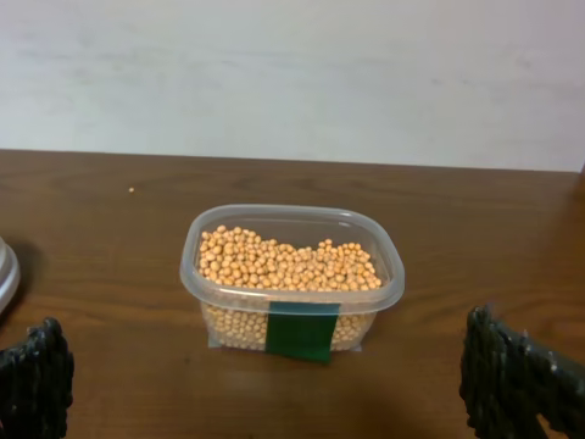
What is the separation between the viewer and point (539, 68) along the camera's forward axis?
60.7 cm

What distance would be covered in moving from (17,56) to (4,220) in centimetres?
24.6

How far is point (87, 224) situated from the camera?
1.369 ft

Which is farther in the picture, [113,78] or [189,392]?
[113,78]

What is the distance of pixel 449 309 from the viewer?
1.182ft

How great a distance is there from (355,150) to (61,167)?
0.439 m

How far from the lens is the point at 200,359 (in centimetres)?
28.6

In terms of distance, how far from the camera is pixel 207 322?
0.279 meters

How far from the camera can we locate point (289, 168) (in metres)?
0.592

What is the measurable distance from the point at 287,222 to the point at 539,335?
8.99 inches

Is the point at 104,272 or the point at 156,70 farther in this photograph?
the point at 156,70

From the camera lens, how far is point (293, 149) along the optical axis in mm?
624

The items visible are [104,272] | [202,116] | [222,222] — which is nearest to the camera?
[222,222]

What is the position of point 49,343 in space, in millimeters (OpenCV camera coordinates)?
(-55, 28, 85)

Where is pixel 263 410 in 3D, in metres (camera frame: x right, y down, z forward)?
(-0.019, 0.125, 0.258)

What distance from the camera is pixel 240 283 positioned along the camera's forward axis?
0.907 ft

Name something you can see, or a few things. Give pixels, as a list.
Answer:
- clear tub [290, 210]

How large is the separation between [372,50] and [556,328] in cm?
40.5
